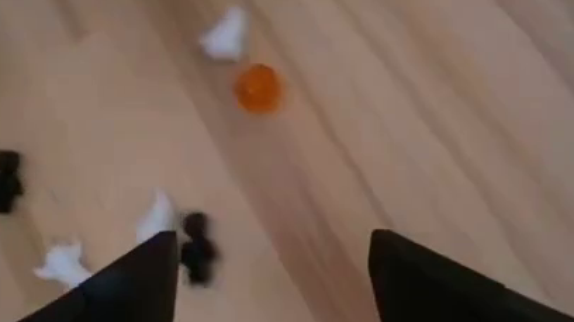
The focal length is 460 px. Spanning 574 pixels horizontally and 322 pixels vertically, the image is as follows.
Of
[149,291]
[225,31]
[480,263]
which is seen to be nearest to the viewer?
[149,291]

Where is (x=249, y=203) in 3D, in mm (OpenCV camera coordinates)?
(-19, 20, 222)

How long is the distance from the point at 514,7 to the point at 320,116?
9.9 centimetres

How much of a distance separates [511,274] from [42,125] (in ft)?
0.793

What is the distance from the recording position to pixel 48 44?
0.248m

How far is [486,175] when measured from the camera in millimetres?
213

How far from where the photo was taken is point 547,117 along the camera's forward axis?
21.4 centimetres

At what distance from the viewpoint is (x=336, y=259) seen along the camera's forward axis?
0.214 m

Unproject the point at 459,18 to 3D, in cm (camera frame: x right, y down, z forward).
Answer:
(7.9, -6.6, 22.5)

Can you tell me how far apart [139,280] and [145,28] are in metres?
0.198

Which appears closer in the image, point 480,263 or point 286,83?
point 480,263

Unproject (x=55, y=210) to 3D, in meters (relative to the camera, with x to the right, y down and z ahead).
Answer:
(-0.124, 0.026, 0.232)

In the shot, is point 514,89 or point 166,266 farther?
point 514,89

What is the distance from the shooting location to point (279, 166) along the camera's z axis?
0.223m

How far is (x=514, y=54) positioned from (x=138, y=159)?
18.4 cm

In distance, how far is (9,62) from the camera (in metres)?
0.249

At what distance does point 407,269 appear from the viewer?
9.1cm

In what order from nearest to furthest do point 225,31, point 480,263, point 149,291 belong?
point 149,291 < point 480,263 < point 225,31

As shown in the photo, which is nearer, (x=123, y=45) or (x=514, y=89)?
(x=514, y=89)

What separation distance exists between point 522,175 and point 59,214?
22.4 cm

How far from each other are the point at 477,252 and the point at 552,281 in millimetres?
30

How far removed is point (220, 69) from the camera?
0.234m

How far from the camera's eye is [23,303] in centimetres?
22.5
